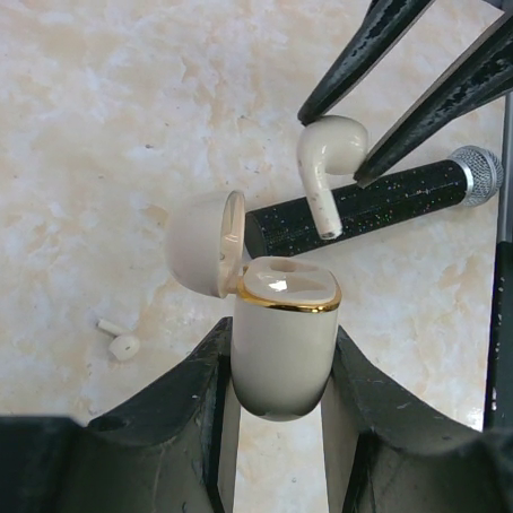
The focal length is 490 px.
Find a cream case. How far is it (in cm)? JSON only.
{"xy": [286, 288], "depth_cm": 9.9}
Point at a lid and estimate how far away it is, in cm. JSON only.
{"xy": [206, 223], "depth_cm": 10.1}
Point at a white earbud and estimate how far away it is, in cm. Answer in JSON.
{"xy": [332, 141], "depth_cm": 12.3}
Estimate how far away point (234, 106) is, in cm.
40.2
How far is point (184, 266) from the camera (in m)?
0.098
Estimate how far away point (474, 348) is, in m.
0.385
